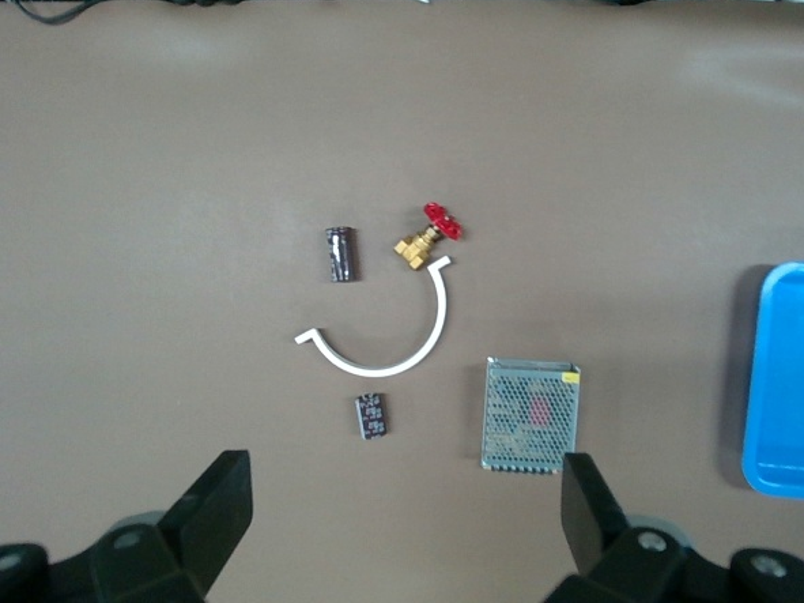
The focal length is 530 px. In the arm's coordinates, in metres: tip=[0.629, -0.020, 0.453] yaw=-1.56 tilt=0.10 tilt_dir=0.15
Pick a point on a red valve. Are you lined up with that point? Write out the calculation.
Red valve: at (437, 214)
Where the gripper would land: (437, 342)
Gap right in the image ≈ 0.003 m
Gap up in the image ≈ 0.143 m
Image right, in the arm's axes = (cos(yaw), sin(yaw)) = (cos(-1.56), sin(-1.56)) = (0.011, -1.000)
Image up, in the arm's axes = (-sin(yaw), cos(yaw)) = (1.000, 0.011)
Move = gap right · image right + gap up · image up = 0.003 · (0.011, -1.000) + 0.143 · (1.000, 0.011) = (0.143, -0.001) m
Target = tip + move = (0.629, -0.020) + (0.143, -0.001) = (0.772, -0.021) m
Length of the move = √(0.143² + (-0.001)²) = 0.143 m
Lined up (within 0.02 m)? 0.143 ≥ 0.02, so no
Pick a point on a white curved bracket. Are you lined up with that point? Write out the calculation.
White curved bracket: at (373, 372)
Where the gripper would land: (437, 342)
Gap right in the image ≈ -0.074 m
Gap up in the image ≈ -0.032 m
Image right, in the arm's axes = (cos(yaw), sin(yaw)) = (cos(-1.56), sin(-1.56)) = (0.011, -1.000)
Image up, in the arm's axes = (-sin(yaw), cos(yaw)) = (1.000, 0.011)
Move = gap right · image right + gap up · image up = -0.074 · (0.011, -1.000) + (-0.032) · (1.000, 0.011) = (-0.033, 0.074) m
Target = tip + move = (0.629, -0.020) + (-0.033, 0.074) = (0.596, 0.054) m
Length of the move = √((-0.033)² + 0.074²) = 0.081 m
Lined up (within 0.02 m)? 0.081 ≥ 0.02, so no
